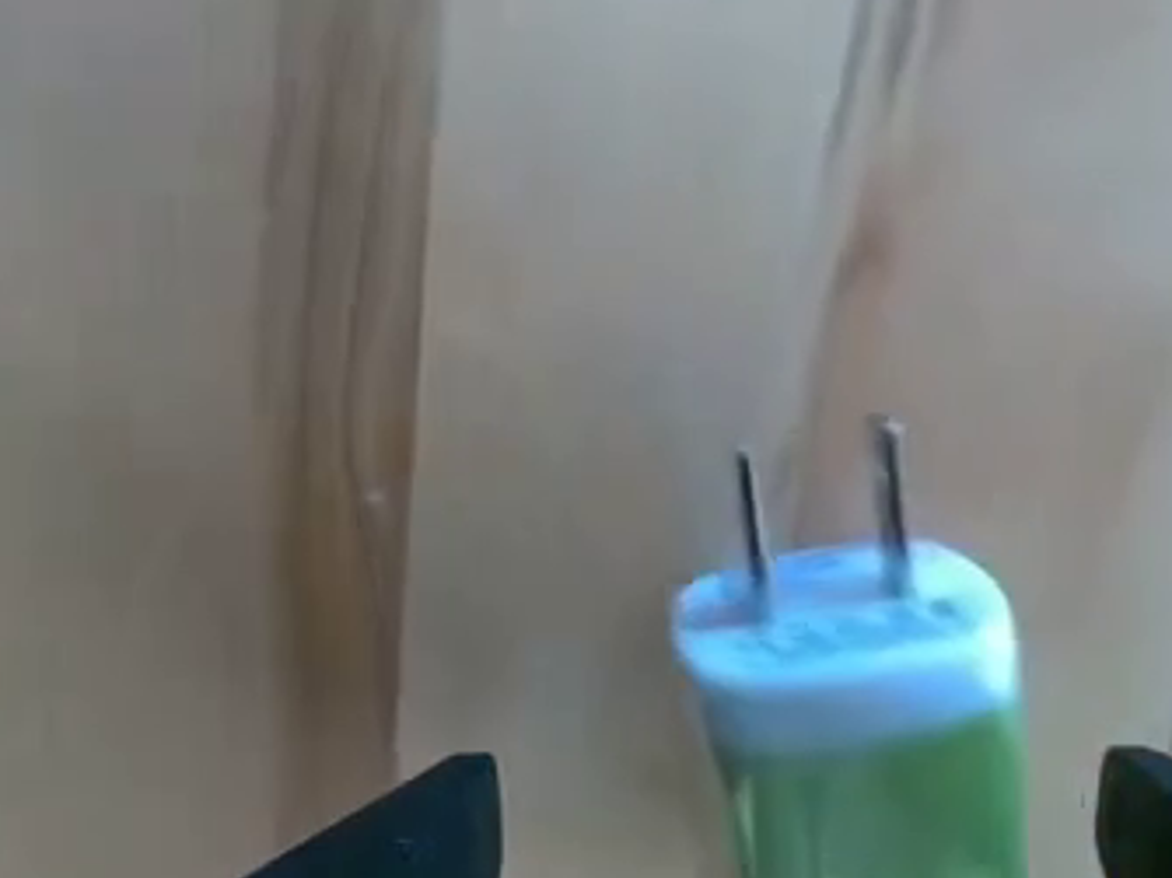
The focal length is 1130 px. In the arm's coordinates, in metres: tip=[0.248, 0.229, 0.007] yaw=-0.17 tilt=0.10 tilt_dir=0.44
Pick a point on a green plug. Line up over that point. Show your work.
Green plug: at (851, 771)
Where the gripper would land: (824, 792)
Offset right in the picture ≈ 0.000 m
Offset up in the picture ≈ 0.008 m
Picture right, in the arm's axes = (cos(yaw), sin(yaw)) = (cos(-0.17), sin(-0.17)) = (0.986, -0.169)
Picture up, in the arm's axes = (-sin(yaw), cos(yaw)) = (0.169, 0.986)
Move = offset right * picture right + offset up * picture up = 0.000 * (0.986, -0.169) + 0.008 * (0.169, 0.986) = (0.001, 0.008) m
Target = tip + move = (0.248, 0.229) + (0.001, 0.008) = (0.249, 0.237) m
Distance to move = sqrt(0.001^2 + 0.008^2) = 0.008 m
Lined up before moving (within 0.02 m)? 0.008 < 0.02, so yes
